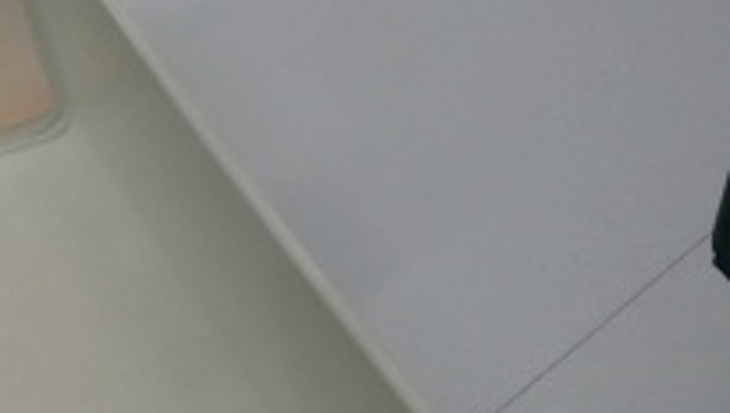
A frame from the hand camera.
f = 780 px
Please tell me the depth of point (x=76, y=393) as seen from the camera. about 8.4 in
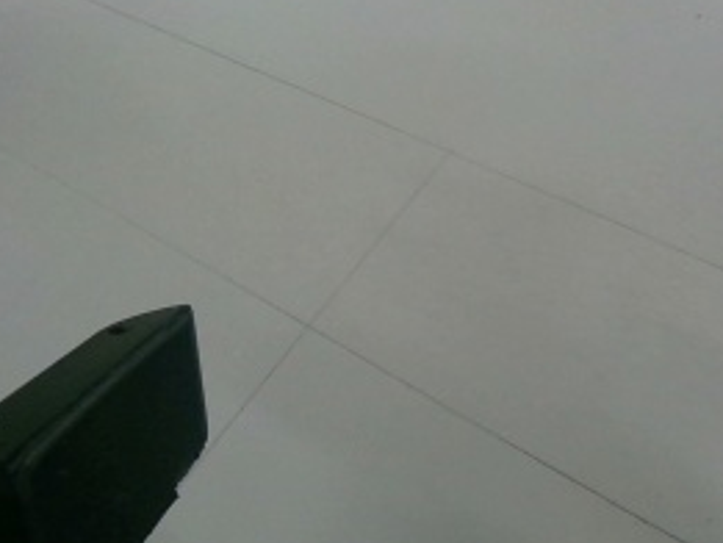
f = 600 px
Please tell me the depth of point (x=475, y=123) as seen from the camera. about 9.9 in
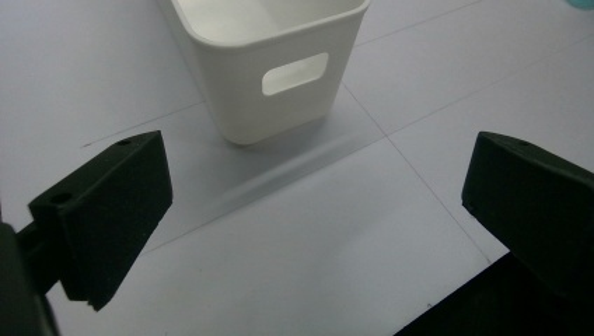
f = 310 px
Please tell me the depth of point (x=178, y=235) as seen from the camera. about 7.2 in
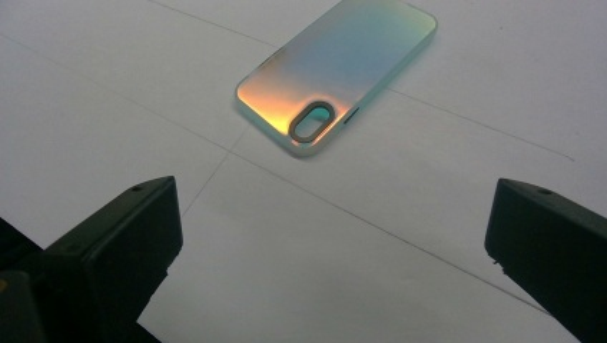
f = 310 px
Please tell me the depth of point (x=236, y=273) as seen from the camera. about 6.8 in
